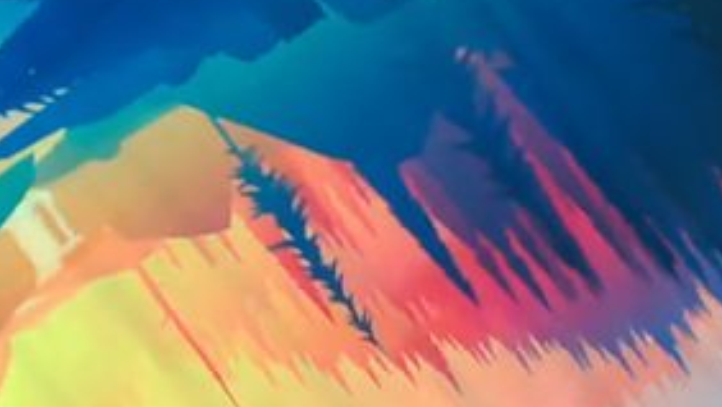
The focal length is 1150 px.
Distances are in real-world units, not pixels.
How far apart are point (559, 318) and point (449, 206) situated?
64 mm

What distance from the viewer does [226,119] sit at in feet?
1.546

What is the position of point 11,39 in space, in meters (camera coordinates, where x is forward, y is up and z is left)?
(0.476, 0.066, 0.140)

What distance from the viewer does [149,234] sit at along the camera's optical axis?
1.549ft

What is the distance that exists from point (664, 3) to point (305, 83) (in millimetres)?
149

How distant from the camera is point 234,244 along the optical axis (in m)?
0.470

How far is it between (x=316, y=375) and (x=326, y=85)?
116 mm

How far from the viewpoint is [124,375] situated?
1.546ft

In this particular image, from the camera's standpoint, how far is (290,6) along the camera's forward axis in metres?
0.470

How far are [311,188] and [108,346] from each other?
102 mm

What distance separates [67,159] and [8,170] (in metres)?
0.023

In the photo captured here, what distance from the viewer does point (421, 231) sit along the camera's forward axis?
0.466 meters

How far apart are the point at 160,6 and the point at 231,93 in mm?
46

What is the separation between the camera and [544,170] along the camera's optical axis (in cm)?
46.3

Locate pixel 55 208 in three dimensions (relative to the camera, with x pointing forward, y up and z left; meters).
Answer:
(0.474, -0.002, 0.121)

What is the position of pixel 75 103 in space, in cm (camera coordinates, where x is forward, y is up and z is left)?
(47.5, 4.0, 11.4)

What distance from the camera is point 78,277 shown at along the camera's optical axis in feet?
1.551

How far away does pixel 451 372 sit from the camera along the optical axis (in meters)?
0.465
